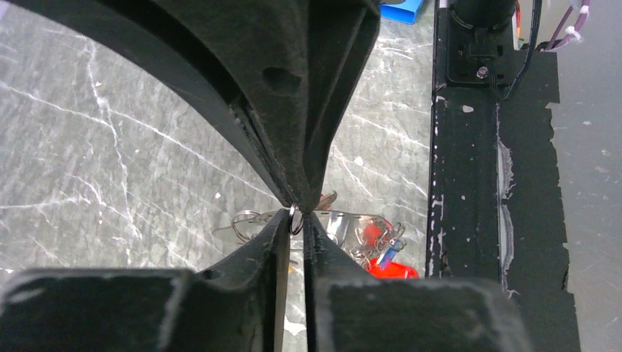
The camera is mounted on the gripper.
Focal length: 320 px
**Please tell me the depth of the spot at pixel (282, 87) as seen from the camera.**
7.0 cm

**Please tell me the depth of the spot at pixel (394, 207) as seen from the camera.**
31.8 cm

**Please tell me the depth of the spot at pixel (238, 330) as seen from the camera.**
5.0 cm

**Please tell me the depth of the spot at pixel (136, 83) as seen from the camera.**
43.4 cm

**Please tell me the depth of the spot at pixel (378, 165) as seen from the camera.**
33.6 cm

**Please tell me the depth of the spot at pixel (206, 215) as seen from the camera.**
34.7 cm

